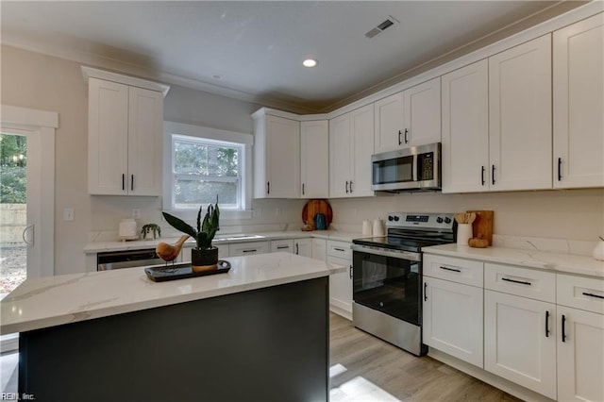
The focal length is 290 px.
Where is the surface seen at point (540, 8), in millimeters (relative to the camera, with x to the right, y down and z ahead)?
(1851, -1499, 2256)

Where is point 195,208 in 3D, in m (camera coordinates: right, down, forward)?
(-1.32, 0.09, 3.60)

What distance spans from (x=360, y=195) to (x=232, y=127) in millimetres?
1890

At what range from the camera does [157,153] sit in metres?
3.03

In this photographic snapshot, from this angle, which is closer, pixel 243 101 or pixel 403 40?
pixel 403 40

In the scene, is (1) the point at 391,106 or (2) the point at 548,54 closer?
(2) the point at 548,54

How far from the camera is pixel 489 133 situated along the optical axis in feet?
7.66

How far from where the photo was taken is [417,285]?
246 cm

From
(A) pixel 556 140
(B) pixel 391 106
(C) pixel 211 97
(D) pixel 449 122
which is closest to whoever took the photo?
(A) pixel 556 140

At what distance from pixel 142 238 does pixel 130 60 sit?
1.86 m

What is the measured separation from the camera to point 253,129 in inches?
158

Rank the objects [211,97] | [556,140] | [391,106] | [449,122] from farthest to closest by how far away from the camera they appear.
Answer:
1. [211,97]
2. [391,106]
3. [449,122]
4. [556,140]

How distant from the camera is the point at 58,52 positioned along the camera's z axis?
2.81m

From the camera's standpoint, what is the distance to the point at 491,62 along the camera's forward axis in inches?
91.3

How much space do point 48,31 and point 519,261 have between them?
163 inches

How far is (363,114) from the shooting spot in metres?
3.44

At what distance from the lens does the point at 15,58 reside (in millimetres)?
2676

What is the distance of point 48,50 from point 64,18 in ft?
2.11

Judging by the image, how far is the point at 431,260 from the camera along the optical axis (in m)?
2.39

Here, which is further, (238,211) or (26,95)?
(238,211)

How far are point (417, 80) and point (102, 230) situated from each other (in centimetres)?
352

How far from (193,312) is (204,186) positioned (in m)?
2.64

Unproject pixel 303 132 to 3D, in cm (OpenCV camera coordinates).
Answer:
(2, -95, 405)
